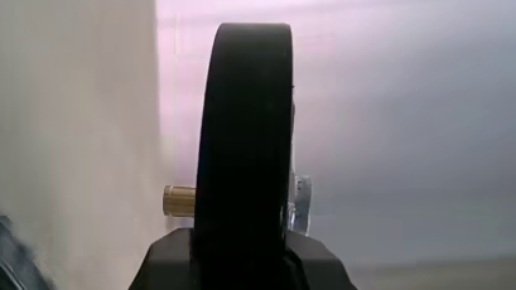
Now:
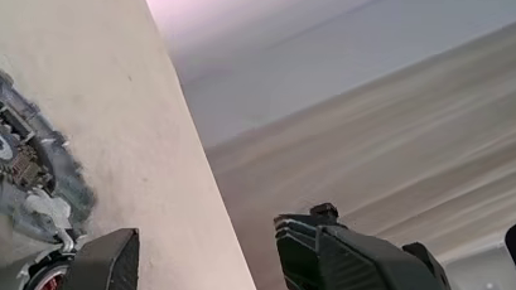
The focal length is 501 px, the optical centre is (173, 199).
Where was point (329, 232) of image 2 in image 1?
on the gripper
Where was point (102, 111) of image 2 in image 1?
[106, 282]
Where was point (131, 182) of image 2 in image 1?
out of view
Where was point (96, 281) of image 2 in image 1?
on the gripper
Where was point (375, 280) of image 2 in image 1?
on the gripper
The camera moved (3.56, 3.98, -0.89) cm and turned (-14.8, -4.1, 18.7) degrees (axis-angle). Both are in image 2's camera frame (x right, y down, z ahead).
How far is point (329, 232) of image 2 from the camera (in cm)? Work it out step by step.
Match in image 1: it moves with the camera, so can't triangulate
Depth by eye ≈ 10.2 cm
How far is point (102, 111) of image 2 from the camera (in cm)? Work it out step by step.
Match in image 1: (106, 282)
Lens distortion: small
Without the rotation = (106, 282) rotated by (14.8, 4.1, -18.7) degrees = (151, 165)
Disparity in y = 165 - 111 = 54 px
Pixels from centre = 165 - 199 = -34 px
Depth = (focal length · move down - pixels from centre · move ahead) / disparity = (501 · 3.98 - (-34) · (-0.89)) / 54 = (1993.98 - 30.26) / 54 = 1963.72 / 54 = 36.4 cm
